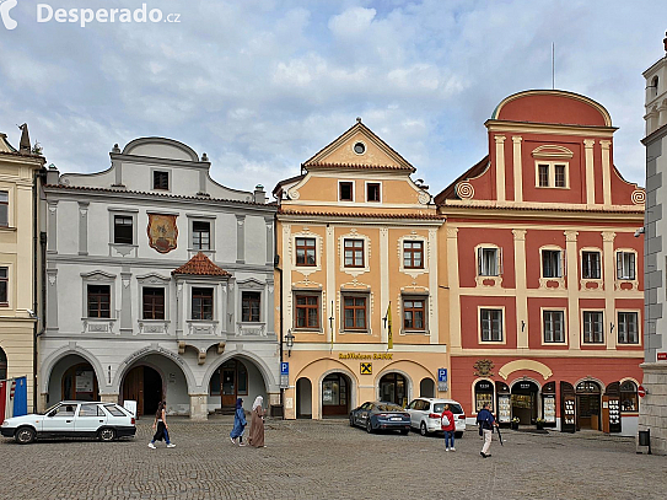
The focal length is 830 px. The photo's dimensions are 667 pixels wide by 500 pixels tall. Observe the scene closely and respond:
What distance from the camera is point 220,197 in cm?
4023

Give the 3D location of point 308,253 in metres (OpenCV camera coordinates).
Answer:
(-1.23, 0.18, 41.58)

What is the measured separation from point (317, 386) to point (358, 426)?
5.15 m

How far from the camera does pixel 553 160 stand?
4403cm

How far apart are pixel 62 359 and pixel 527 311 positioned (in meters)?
23.0

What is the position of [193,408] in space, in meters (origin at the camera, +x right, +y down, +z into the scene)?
(-6.44, 7.29, 38.37)

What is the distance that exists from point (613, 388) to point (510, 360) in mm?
5660

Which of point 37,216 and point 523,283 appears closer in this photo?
point 37,216

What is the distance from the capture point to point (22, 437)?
26.1 metres

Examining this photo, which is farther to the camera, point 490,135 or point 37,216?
point 490,135

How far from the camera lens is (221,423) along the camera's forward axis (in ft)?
121

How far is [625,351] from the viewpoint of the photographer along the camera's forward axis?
43.2 meters

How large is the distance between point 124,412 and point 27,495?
11.6 meters

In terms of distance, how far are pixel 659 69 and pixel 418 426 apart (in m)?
16.5

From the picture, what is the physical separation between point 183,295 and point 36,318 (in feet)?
21.4

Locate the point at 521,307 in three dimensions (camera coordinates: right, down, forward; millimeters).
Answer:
(9734, 2990, 42947)

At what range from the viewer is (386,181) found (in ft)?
140

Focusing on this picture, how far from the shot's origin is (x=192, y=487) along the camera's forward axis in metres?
17.7

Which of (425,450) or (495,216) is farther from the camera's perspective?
(495,216)

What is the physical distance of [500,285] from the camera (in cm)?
4295

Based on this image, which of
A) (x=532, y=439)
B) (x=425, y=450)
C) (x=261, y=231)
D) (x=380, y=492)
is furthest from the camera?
(x=261, y=231)

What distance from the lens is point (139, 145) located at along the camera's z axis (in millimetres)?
38853

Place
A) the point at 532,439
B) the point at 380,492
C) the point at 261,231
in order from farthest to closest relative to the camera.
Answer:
the point at 261,231 → the point at 532,439 → the point at 380,492
